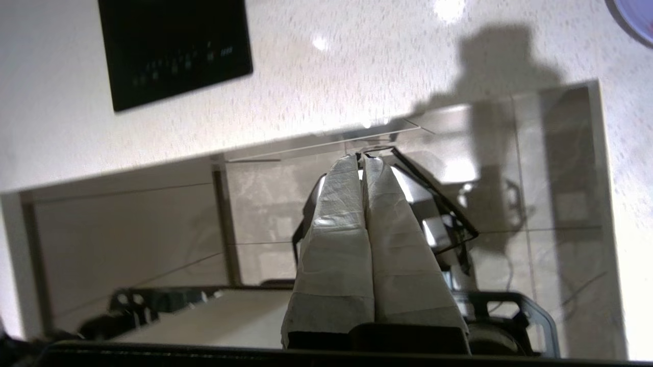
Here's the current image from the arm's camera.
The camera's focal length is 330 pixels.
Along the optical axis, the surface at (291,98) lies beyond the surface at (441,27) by 9 cm.
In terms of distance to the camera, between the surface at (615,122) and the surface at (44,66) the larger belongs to the surface at (44,66).
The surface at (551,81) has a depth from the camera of 32 cm.
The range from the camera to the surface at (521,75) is 33 cm.
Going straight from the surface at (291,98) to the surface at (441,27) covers 21 cm.
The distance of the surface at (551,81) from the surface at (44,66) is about 93 cm.
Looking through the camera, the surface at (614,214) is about 32 cm away.
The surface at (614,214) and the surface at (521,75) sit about 17 cm from each other.
